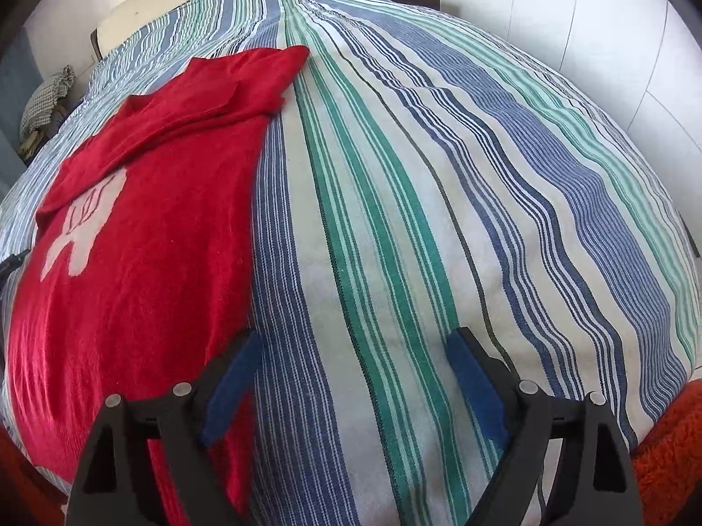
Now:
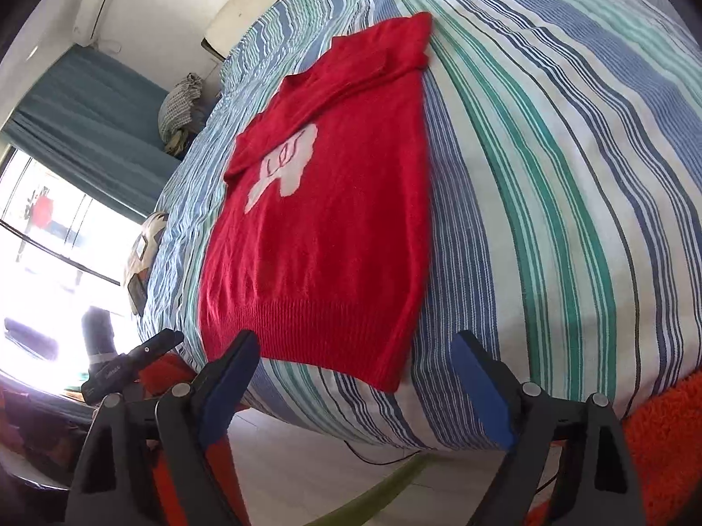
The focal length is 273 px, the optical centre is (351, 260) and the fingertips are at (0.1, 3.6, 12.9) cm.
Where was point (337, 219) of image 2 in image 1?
[118, 336]
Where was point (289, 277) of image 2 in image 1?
[74, 405]
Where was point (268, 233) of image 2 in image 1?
[51, 327]
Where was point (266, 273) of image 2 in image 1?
[54, 385]
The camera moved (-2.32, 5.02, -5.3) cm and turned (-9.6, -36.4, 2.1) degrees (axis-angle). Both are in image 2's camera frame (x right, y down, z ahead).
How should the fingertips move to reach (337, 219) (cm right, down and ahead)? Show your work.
In image 1: (118, 336)
Lens distortion: too large to triangulate
Estimated depth ~ 20.1 cm
Right of the camera = (x - centre x) * depth / focal length = (337 - 351) * 20.1 / 273 = -1.0 cm
Down from the camera = (y - centre y) * depth / focal length = (219 - 260) * 20.1 / 273 = -3.0 cm
From the fingertips = (right, down, depth) - fingertips = (-1.0, -3.0, 20.1) - (0.1, 3.6, 12.9) = (-1.1, -6.6, 7.2) cm
Between the fingers? no
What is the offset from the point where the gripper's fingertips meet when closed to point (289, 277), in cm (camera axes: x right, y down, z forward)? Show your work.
In image 1: (74, 405)
Lens distortion: too large to triangulate
Estimated depth ~ 20.6 cm
Right of the camera = (x - centre x) * depth / focal length = (289 - 351) * 20.6 / 273 = -4.7 cm
Down from the camera = (y - centre y) * depth / focal length = (277 - 260) * 20.6 / 273 = 1.3 cm
From the fingertips = (right, down, depth) - fingertips = (-4.7, 1.3, 20.6) - (0.1, 3.6, 12.9) = (-4.8, -2.3, 7.7) cm
Between the fingers? no
